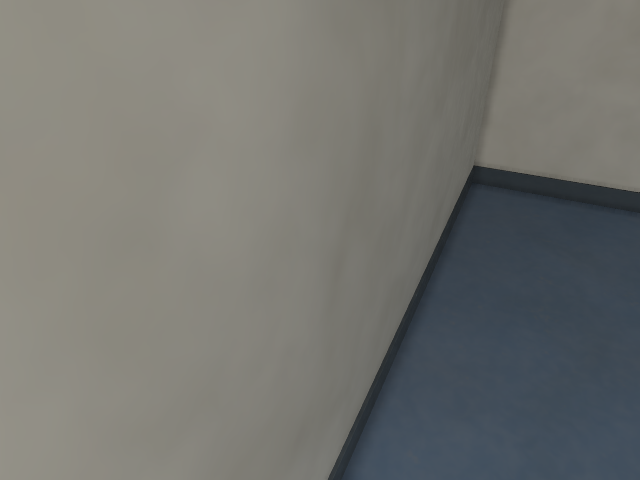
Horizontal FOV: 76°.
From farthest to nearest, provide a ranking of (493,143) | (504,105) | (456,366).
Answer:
(493,143), (504,105), (456,366)

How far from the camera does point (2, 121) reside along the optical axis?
0.21m

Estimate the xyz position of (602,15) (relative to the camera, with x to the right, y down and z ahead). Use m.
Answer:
(1.099, -0.873, 1.595)

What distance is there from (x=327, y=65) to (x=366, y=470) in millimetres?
1052

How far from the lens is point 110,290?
0.30m

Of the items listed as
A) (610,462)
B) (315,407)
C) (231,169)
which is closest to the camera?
(231,169)

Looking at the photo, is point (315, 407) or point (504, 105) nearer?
point (315, 407)

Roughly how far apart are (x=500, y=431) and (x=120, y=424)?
1.15 m

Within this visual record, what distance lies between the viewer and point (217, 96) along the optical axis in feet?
1.15

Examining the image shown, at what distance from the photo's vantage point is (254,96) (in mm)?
394

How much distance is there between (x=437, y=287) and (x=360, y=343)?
29.94 inches

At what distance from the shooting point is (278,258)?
20.27 inches

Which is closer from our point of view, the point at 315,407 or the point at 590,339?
the point at 315,407

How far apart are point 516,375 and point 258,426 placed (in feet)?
3.41

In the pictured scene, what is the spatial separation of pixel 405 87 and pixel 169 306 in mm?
647

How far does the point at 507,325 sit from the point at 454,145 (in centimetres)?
67.6

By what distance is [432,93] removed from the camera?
101.1 cm

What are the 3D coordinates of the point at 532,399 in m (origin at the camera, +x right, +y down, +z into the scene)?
(0.647, 0.486, 1.248)

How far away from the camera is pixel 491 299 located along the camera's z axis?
157.3 cm

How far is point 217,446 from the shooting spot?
0.49 meters

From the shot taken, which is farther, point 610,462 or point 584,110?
point 584,110

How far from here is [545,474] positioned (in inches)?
42.68

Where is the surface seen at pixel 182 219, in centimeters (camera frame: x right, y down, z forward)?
(-11.7, -1.7, 34.8)
